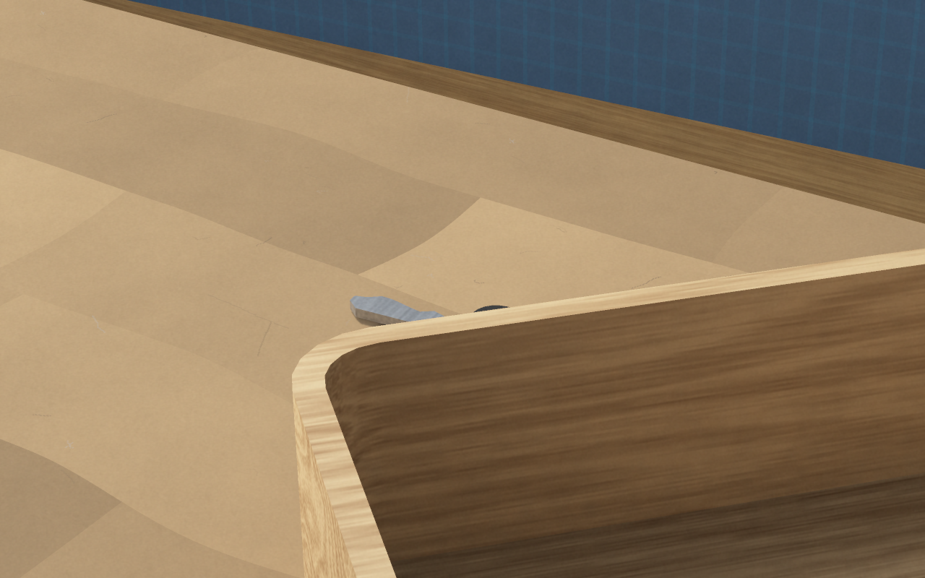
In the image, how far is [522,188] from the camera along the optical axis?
1.744 ft

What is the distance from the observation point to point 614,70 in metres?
2.82

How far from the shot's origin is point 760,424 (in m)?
0.40

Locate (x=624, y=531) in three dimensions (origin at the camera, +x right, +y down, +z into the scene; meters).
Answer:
(0.031, 0.047, 0.397)

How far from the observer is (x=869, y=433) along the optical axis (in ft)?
1.33

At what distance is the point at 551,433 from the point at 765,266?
0.415 feet

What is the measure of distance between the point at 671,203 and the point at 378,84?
0.357ft

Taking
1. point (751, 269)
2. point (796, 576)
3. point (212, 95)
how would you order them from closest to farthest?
point (796, 576), point (751, 269), point (212, 95)

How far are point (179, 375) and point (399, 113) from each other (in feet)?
0.47

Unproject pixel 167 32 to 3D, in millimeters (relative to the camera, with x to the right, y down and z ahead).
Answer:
(-90, -78, 625)

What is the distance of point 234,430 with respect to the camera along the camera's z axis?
43.5cm

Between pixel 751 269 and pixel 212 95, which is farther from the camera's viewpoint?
pixel 212 95

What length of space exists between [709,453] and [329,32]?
8.782 feet

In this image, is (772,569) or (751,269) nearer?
(772,569)

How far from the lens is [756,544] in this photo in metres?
0.39

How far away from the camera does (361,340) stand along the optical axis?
0.37 meters

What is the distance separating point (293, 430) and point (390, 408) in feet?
0.22

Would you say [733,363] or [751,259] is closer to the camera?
[733,363]

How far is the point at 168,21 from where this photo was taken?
3121 millimetres

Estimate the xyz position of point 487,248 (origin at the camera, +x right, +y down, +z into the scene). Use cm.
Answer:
(0.6, -1.0, 50.3)

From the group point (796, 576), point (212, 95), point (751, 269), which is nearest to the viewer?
point (796, 576)

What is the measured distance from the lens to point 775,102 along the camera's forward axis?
2717mm
